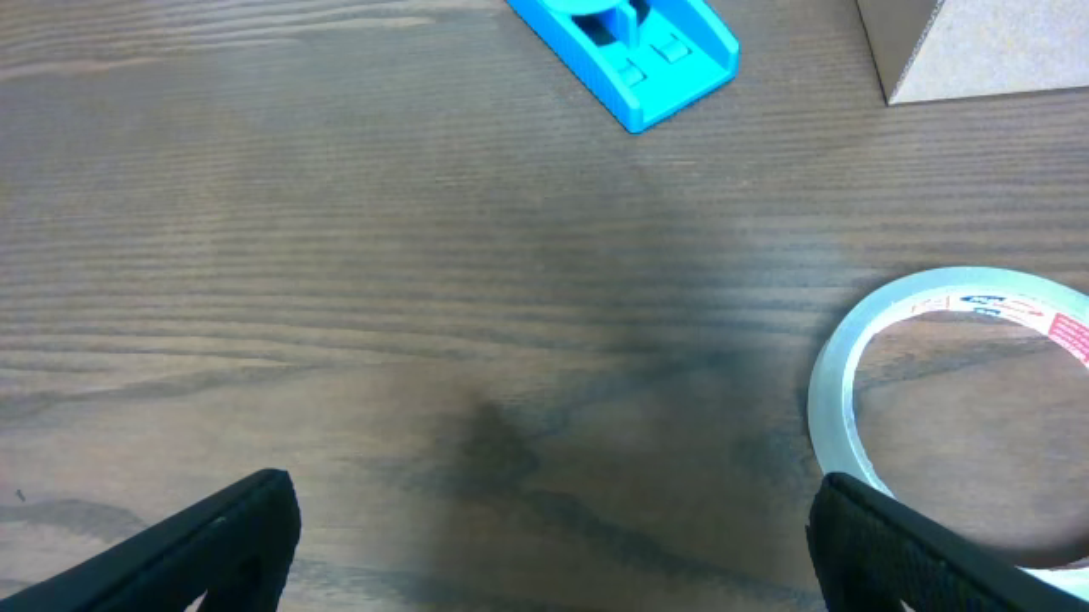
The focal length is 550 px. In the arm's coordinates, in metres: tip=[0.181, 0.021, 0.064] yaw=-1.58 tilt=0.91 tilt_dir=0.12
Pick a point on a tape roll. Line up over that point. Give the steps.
Tape roll: pixel (1014, 296)
Spot straight below the gripper: (585, 529)
Error right in the picture: about 0.130 m
Error up in the picture: about 0.063 m
Picture right, in the arm's axes = (cos(yaw), sin(yaw)) = (cos(-1.58), sin(-1.58)) = (-0.009, -1.000)
Picture up, in the arm's axes = (-sin(yaw), cos(yaw)) = (1.000, -0.009)
Move = error right * picture right + error up * picture up = 0.130 * (-0.009, -1.000) + 0.063 * (1.000, -0.009) = (0.062, -0.131) m
Goal = tip + move = (0.181, 0.021) + (0.062, -0.131) = (0.243, -0.110) m
Distance to move = sqrt(0.062^2 + (-0.131)^2) = 0.145 m
Lined up before moving (within 0.02 m)? 0.145 >= 0.02, so no
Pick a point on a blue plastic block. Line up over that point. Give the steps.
Blue plastic block: pixel (652, 50)
Spot straight below the gripper: (585, 529)
Error right in the picture: about 0.032 m
Error up in the picture: about 0.183 m
Picture right, in the arm's axes = (cos(yaw), sin(yaw)) = (cos(-1.58), sin(-1.58)) = (-0.009, -1.000)
Picture up, in the arm's axes = (-sin(yaw), cos(yaw)) = (1.000, -0.009)
Move = error right * picture right + error up * picture up = 0.032 * (-0.009, -1.000) + 0.183 * (1.000, -0.009) = (0.183, -0.034) m
Goal = tip + move = (0.181, 0.021) + (0.183, -0.034) = (0.364, -0.013) m
Distance to move = sqrt(0.183^2 + (-0.034)^2) = 0.186 m
Lined up before moving (within 0.02 m)? 0.186 >= 0.02, so no
